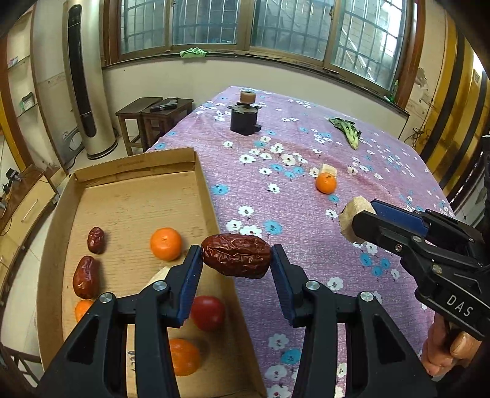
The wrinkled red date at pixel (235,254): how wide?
I'd put it at 26mm.
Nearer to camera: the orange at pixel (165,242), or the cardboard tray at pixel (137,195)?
The orange, it seems.
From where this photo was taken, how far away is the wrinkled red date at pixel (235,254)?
Around 105mm.
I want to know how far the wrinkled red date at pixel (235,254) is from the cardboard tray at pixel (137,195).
Close to 194mm.
